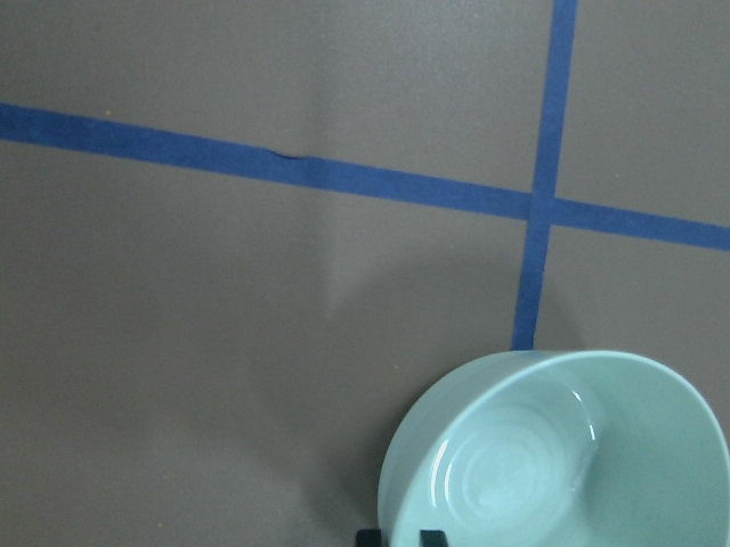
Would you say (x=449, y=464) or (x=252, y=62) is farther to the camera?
(x=449, y=464)

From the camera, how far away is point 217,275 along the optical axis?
167 mm

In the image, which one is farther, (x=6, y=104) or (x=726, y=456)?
(x=726, y=456)

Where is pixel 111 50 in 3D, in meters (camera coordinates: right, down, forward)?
(-0.074, -0.065, 0.153)

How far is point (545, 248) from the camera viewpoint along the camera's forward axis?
198mm

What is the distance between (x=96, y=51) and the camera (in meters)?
0.15

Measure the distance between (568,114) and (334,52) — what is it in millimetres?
89

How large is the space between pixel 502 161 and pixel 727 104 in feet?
0.34

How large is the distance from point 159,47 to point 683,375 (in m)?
0.23

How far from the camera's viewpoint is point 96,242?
157 millimetres

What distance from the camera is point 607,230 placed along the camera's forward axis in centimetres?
20.5

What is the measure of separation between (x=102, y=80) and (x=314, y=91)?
0.06 meters

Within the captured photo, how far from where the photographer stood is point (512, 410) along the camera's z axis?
19.6 centimetres

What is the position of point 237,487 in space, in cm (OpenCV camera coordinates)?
(-4.2, 7.0, 17.5)

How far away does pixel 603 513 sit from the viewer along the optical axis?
7.96 inches

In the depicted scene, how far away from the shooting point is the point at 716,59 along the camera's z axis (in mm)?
211

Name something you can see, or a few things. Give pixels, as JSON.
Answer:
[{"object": "water", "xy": [503, 497]}]

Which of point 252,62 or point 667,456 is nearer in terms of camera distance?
point 252,62
